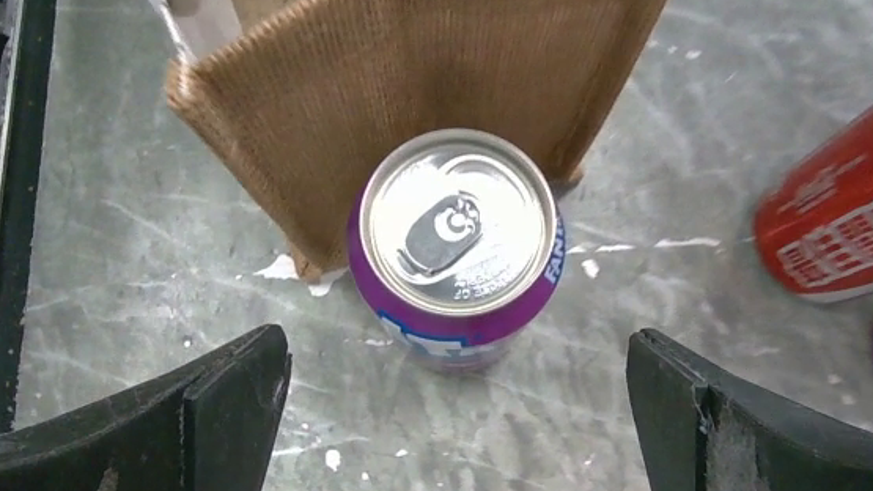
<question>Grasp planning: width of the purple can seen at <456, 246>?
A) 0.55 metres
B) 0.26 metres
C) 0.06 metres
D) 0.13 metres</question>
<answer>C</answer>
<question>quick check: the purple can seen at <456, 246> or the red Coke can seen at <872, 214> closer to cam?
A) the red Coke can
B) the purple can</question>
<answer>B</answer>
